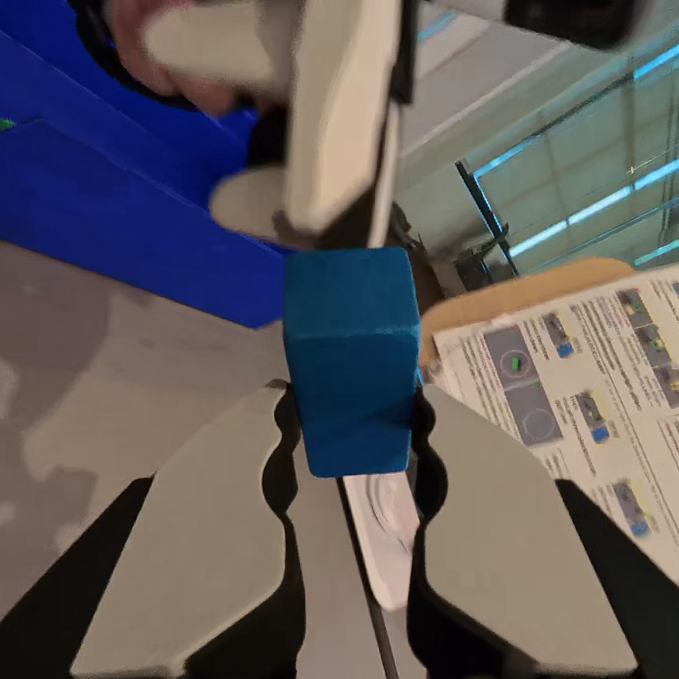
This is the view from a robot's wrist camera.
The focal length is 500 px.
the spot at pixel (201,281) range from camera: 40 cm
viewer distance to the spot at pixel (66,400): 30 cm
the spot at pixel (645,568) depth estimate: 7 cm
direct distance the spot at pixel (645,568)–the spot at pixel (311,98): 11 cm
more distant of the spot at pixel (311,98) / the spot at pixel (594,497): the spot at pixel (594,497)
